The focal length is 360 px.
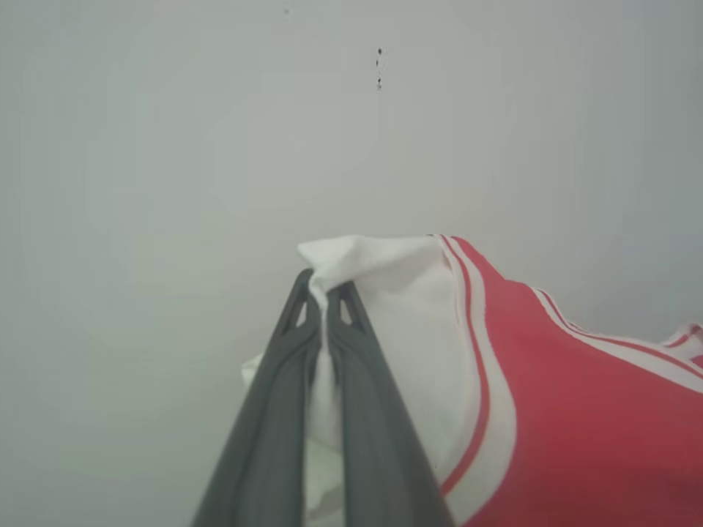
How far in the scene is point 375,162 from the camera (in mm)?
378

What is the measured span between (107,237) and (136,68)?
17.1cm

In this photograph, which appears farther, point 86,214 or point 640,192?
point 640,192

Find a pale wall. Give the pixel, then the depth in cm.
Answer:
(165, 146), 34.5 cm

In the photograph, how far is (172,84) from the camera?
13.04 inches

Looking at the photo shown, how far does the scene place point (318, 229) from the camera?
1.270 ft

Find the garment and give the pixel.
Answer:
[605,425]

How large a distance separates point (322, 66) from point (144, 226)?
24.5 centimetres

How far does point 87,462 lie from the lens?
424 millimetres

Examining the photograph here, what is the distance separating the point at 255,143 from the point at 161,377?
11.24 inches

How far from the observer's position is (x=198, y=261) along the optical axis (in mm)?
378

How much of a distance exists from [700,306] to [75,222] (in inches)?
30.70

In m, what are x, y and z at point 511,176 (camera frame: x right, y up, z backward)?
(0.179, 0.098, -0.402)

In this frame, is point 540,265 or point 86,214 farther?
point 540,265

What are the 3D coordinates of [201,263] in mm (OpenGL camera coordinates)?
(-161, 0, -379)

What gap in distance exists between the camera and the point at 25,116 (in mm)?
320

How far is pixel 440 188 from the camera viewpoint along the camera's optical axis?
395 millimetres

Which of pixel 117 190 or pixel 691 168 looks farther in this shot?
pixel 691 168

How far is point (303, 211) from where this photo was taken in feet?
1.25
